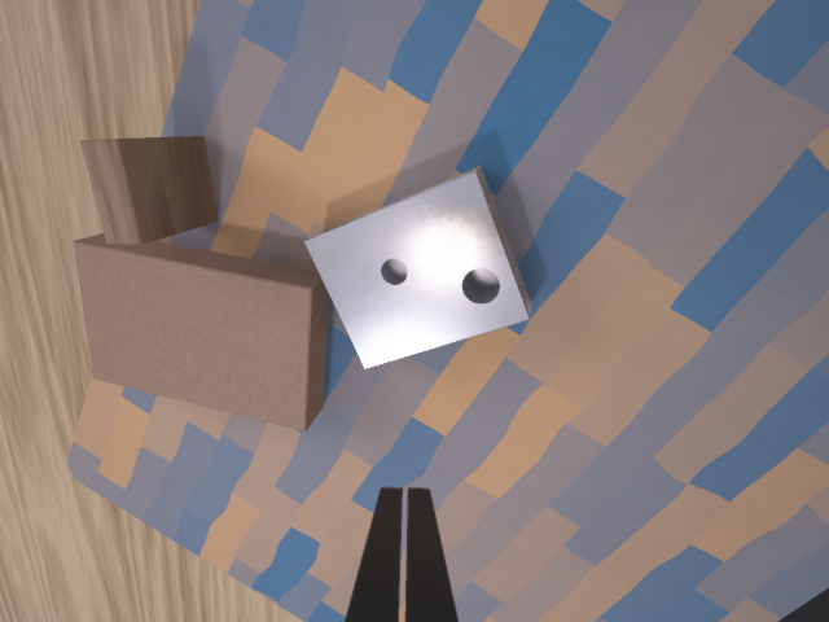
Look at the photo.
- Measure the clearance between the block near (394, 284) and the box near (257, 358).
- 0.5 centimeters.
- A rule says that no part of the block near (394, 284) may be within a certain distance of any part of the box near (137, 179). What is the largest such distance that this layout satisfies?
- 5.7 centimeters.
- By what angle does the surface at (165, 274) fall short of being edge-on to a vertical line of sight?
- 90 deg.
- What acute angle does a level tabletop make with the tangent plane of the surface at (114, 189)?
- 0 deg.
